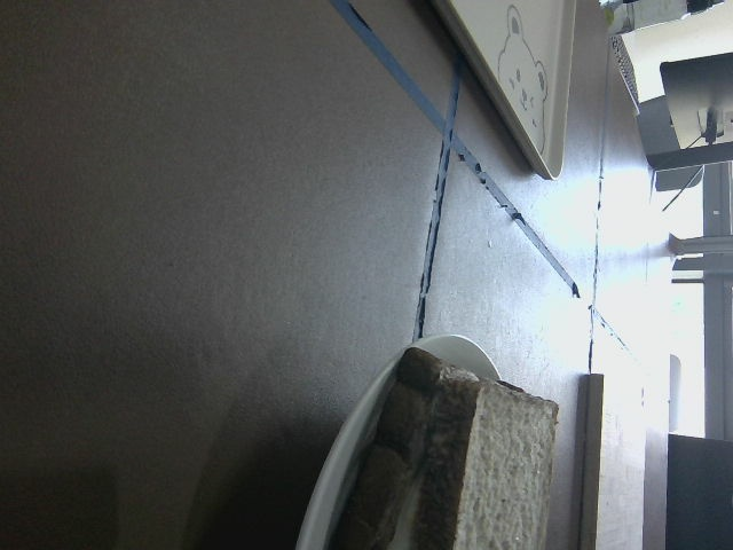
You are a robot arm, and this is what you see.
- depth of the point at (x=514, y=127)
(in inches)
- 15.5in.
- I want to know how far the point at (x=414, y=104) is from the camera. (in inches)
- 11.4in.
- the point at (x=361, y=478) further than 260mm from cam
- No.
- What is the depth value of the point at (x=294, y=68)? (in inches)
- 8.3in.
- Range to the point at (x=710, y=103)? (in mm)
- 1076mm.
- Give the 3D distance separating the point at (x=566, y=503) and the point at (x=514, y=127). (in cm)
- 36.5cm.
